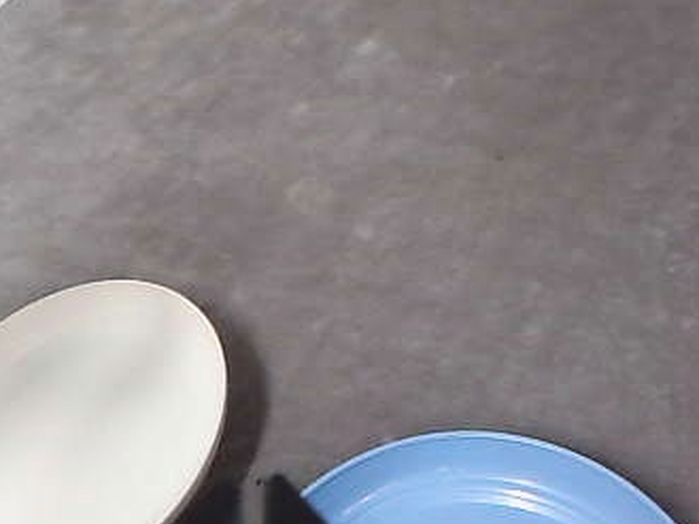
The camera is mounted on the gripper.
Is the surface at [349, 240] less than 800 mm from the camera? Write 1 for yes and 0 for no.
1
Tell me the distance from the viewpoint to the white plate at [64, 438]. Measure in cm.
~52.0 cm
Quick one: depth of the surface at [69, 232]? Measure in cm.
~64.5 cm
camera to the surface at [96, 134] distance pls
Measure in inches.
~28.1 in
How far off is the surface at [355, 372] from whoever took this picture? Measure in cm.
~50.0 cm
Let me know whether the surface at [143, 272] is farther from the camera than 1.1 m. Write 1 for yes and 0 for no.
0
